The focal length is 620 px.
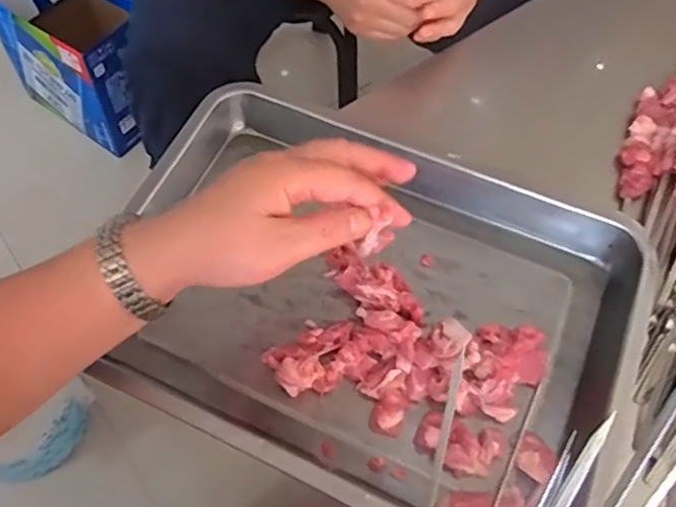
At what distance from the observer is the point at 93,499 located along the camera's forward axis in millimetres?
907

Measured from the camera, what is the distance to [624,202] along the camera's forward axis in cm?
55.5

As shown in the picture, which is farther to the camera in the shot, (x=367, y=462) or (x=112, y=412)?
(x=112, y=412)

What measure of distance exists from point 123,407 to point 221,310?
558 mm

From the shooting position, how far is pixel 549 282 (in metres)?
0.518

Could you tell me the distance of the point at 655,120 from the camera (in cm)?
59.5

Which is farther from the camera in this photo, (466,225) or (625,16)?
(625,16)

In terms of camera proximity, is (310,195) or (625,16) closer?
(310,195)

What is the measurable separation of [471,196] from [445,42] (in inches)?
7.77

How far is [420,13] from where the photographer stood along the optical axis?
1.913 feet

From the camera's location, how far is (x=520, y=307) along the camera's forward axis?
50.2 cm

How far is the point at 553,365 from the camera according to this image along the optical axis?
1.569 feet

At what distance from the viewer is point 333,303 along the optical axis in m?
0.503

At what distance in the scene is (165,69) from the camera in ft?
2.448

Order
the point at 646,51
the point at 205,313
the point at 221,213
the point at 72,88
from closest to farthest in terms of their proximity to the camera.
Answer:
the point at 221,213, the point at 205,313, the point at 646,51, the point at 72,88

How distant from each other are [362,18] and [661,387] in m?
0.412

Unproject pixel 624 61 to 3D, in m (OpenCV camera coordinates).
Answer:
(0.290, -0.196, 0.662)

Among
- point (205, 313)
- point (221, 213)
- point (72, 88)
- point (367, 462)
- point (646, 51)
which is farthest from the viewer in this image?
point (72, 88)

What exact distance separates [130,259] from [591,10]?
58.6 cm

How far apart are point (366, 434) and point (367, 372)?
4.5 cm

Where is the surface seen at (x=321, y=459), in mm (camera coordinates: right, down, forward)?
(-13, 148, 440)

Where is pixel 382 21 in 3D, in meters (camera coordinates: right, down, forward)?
(0.042, -0.227, 0.614)

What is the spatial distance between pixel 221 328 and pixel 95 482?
593mm
